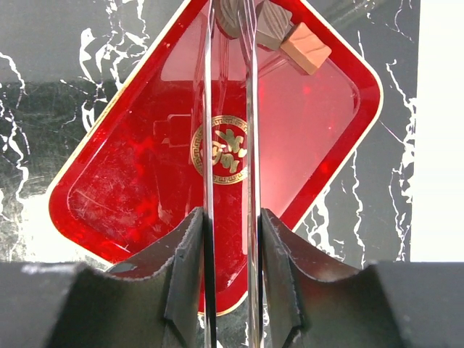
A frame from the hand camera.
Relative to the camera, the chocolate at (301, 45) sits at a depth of 21.1 cm.
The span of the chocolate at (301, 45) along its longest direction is 3.3 cm.
